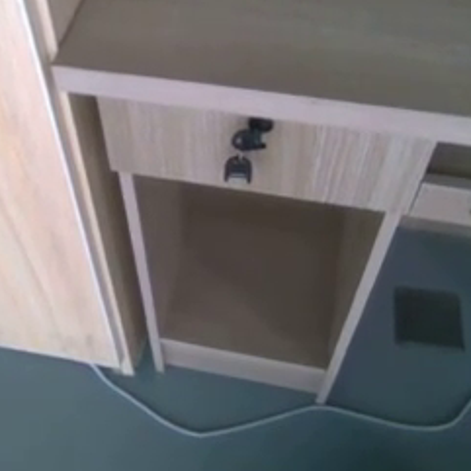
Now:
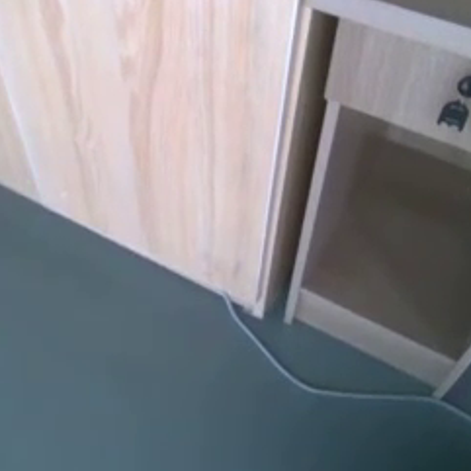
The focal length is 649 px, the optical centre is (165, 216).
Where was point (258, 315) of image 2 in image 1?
[129, 373]
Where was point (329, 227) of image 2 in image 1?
[172, 270]
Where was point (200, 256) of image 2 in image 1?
[49, 337]
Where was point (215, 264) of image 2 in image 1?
[67, 340]
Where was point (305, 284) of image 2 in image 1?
[164, 335]
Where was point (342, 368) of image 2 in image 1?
[225, 402]
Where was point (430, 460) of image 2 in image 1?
out of view
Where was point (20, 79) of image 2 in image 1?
out of view
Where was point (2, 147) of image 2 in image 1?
out of view
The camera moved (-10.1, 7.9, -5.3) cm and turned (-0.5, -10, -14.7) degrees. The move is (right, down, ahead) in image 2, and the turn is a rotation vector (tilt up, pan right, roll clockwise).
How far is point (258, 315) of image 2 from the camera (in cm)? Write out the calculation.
In image 1: (129, 373)
Lens distortion: small
Without the rotation = (129, 373) rotated by (0.5, 10, 14.7) degrees = (203, 367)
Disparity in x = 203 − 258 = -55 px
Pixels from centre = 203 − 165 = 38 px
Depth = (focal length × move right − pixels from centre × move ahead) ÷ disparity = (649 × (-10.1) − 38 × (-5.3)) ÷ (-55) = (-6554.9 − (-201.4)) ÷ (-55) = -6353.5 ÷ (-55) = 115.5 cm
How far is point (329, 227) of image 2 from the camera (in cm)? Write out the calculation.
In image 1: (172, 270)
Lens distortion: small
Without the rotation = (172, 270) rotated by (0.5, 10, 14.7) degrees = (272, 280)
Disparity in x = 272 − 329 = -57 px
Pixels from centre = 272 − 165 = 107 px
Depth = (focal length × move right − pixels from centre × move ahead) ÷ disparity = (649 × (-10.1) − 107 × (-5.3)) ÷ (-57) = (-6554.9 − (-567.1)) ÷ (-57) = -5987.8 ÷ (-57) = 105.0 cm
